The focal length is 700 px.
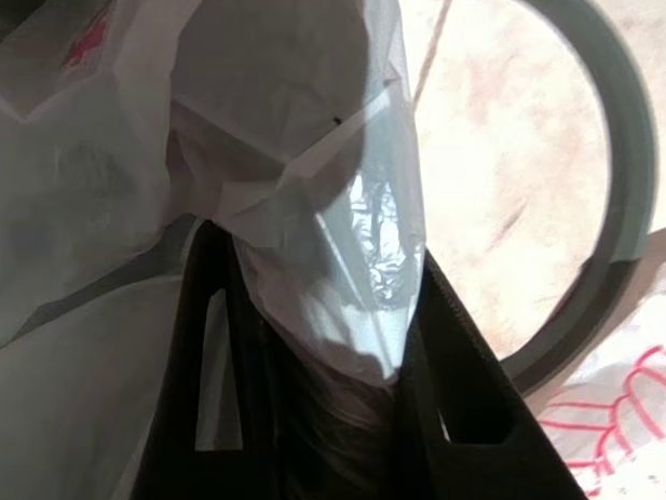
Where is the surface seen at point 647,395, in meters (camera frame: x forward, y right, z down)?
(0.341, 0.146, 0.069)

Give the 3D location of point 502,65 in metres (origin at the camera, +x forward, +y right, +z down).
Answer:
(0.350, 0.082, -0.090)

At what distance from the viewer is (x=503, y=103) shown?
1.169 ft

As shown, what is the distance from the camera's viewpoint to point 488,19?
34.1cm

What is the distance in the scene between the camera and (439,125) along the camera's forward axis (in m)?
0.352

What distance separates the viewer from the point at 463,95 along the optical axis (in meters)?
0.350

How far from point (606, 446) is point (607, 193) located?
0.132 meters

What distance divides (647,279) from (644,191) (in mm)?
47

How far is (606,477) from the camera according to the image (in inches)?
12.98

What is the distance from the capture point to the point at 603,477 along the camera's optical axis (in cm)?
33.0

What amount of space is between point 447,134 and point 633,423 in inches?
6.38

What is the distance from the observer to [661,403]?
33.6cm

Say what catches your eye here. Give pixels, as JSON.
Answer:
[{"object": "grey ring", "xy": [620, 149]}]

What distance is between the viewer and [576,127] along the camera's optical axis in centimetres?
37.0

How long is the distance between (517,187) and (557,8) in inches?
3.48
